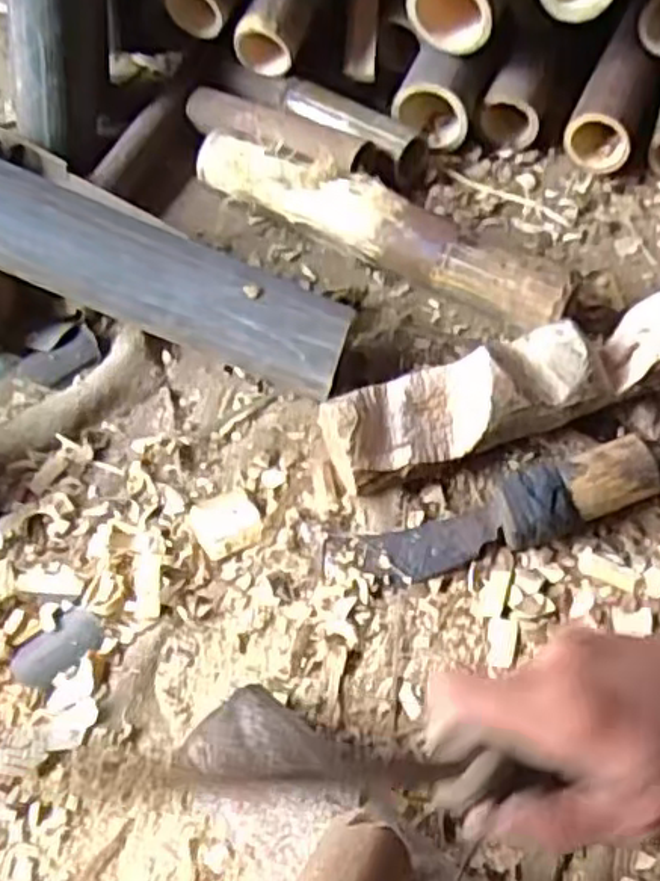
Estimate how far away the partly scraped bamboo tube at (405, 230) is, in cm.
75.0
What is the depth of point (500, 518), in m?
0.575
